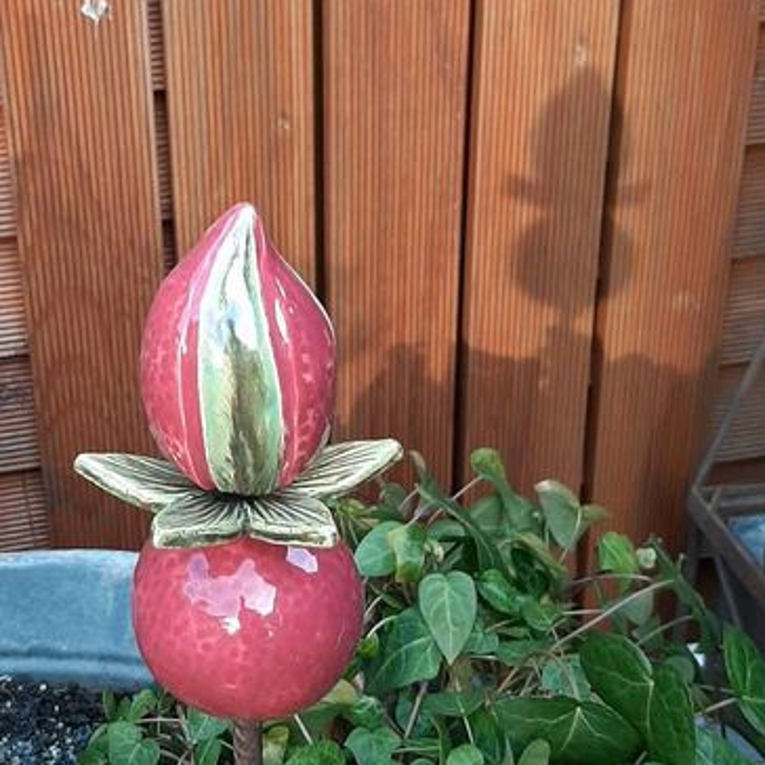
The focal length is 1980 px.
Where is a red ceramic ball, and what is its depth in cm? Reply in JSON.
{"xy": [249, 623], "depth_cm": 77.9}
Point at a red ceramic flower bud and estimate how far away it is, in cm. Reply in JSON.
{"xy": [238, 362], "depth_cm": 74.6}
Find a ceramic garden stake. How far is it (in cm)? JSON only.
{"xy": [240, 509], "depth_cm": 77.2}
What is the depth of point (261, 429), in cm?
75.6
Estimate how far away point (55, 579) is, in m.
1.247
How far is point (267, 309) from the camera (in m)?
0.751
